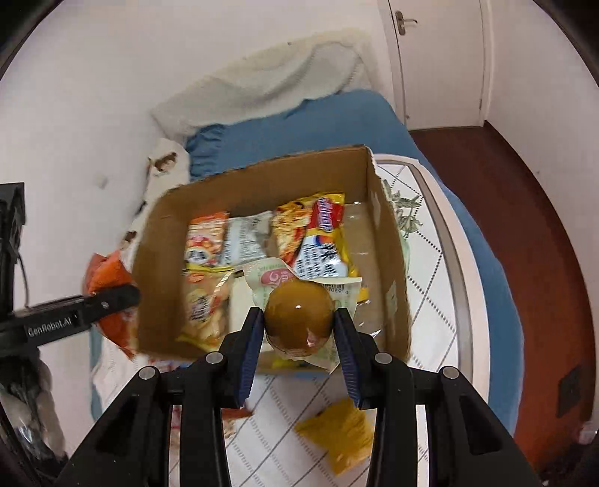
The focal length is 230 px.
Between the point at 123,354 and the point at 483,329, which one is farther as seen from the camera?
the point at 123,354

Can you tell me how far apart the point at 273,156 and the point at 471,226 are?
0.994 meters

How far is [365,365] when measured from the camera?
7.0cm

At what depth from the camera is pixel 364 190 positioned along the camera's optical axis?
32.2 cm

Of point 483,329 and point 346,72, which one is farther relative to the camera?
point 346,72

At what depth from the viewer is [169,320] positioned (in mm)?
316

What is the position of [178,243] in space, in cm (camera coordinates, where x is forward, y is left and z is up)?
(36.3, 20.8, 1.8)

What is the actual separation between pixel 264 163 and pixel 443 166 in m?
1.576

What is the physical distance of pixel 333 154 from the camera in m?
0.271

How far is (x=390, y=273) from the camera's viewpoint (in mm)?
222

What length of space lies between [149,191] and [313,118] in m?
1.056

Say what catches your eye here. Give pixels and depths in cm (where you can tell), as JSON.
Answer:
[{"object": "dark floor", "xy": [524, 224]}, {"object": "yellow packet", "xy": [340, 430], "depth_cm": 19.1}, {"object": "box", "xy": [389, 239], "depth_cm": 22.4}, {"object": "door", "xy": [430, 56]}, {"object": "clear wrapper", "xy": [299, 314]}]

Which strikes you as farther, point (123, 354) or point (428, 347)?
point (123, 354)

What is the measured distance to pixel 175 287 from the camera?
0.343 m

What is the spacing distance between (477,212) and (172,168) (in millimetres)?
1890

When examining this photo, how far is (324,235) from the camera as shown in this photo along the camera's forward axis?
0.936 ft

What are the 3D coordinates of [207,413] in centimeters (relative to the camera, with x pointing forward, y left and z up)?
(4.6, 2.4, -4.2)

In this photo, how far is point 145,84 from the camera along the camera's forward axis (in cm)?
99.9
